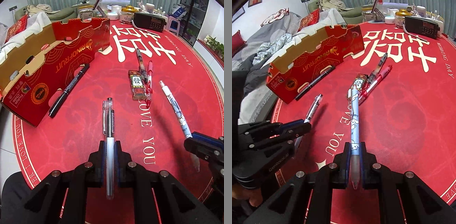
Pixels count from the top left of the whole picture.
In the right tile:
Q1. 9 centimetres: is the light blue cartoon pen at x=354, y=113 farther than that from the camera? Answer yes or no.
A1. yes

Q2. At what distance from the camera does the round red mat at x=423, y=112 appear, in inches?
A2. approx. 5.7 inches

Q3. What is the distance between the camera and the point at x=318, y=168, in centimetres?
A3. approx. 15.8 centimetres

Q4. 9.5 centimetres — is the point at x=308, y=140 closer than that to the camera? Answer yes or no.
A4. no

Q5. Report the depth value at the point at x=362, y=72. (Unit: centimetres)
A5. approx. 23.7 centimetres

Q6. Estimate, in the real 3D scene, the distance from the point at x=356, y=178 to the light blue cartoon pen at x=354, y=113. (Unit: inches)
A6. approx. 3.0 inches

